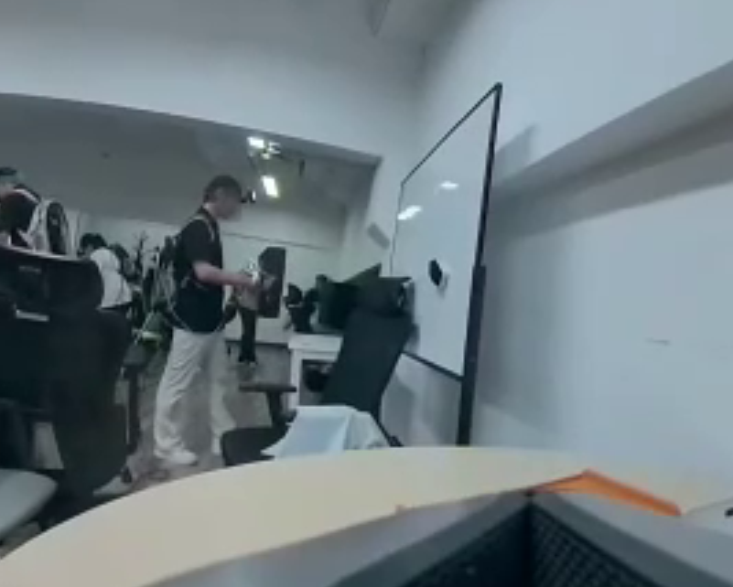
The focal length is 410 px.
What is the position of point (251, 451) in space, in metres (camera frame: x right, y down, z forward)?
(-0.440, 0.565, 1.536)

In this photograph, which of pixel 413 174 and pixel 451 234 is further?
pixel 413 174

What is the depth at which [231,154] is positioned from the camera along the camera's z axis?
5.40 m

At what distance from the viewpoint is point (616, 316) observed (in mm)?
894

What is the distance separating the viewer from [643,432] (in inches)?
29.50

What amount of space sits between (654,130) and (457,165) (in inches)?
29.07

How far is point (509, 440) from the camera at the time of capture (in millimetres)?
1365

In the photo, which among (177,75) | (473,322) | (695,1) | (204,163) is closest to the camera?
(695,1)

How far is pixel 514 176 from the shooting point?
49.45 inches

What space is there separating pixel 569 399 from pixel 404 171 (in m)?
2.25

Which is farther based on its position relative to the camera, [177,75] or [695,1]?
[177,75]

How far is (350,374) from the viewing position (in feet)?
5.77

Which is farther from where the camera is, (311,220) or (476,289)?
(311,220)

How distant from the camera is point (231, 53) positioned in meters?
2.87

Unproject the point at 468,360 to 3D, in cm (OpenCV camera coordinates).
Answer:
(26.0, 18.0, 106.6)

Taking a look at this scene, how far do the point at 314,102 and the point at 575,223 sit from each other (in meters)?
2.42

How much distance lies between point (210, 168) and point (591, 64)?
5.23m

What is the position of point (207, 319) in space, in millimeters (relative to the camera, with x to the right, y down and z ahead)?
(-903, 144, 2445)

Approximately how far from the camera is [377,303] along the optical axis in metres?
1.80

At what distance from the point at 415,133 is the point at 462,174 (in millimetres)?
1654

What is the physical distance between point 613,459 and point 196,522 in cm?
88.1

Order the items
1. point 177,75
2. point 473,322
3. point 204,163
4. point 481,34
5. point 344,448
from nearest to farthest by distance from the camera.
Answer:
point 473,322 < point 344,448 < point 481,34 < point 177,75 < point 204,163

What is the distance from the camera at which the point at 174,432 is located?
8.106ft
